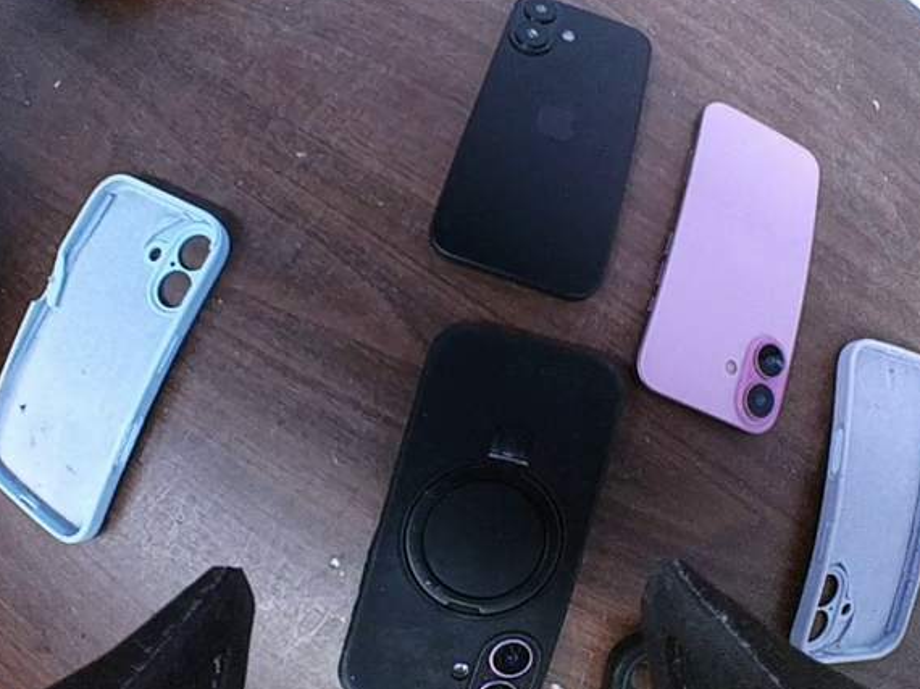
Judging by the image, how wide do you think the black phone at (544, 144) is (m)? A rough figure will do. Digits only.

0.07

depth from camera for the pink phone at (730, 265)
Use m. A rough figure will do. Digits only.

0.21

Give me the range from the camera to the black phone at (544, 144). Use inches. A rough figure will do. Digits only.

9

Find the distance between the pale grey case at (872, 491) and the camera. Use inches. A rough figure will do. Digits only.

7

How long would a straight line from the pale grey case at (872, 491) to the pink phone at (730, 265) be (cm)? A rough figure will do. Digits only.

13

